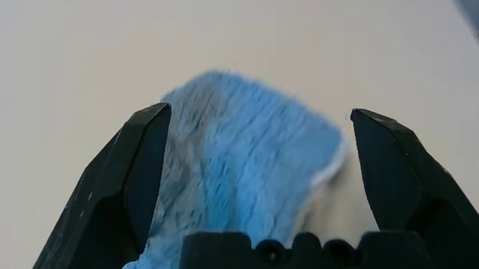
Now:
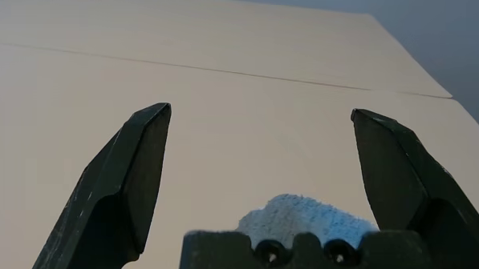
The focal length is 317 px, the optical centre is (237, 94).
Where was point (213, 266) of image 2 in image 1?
on the gripper
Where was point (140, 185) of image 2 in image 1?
on the gripper
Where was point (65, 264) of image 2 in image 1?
on the gripper
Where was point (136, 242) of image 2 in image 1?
on the gripper
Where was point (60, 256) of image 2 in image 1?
on the gripper
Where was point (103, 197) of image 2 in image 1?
on the gripper
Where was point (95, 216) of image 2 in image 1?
on the gripper
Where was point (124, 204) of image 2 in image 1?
on the gripper
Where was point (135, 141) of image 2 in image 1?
on the gripper
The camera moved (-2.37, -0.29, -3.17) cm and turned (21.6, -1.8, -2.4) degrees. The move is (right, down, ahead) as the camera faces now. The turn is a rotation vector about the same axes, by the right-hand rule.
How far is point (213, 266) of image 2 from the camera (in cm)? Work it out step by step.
Match in image 1: it moves with the camera, so can't triangulate
Estimated depth ≈ 5.6 cm
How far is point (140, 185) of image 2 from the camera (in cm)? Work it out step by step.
Match in image 1: it moves with the camera, so can't triangulate
Estimated depth ≈ 8.8 cm
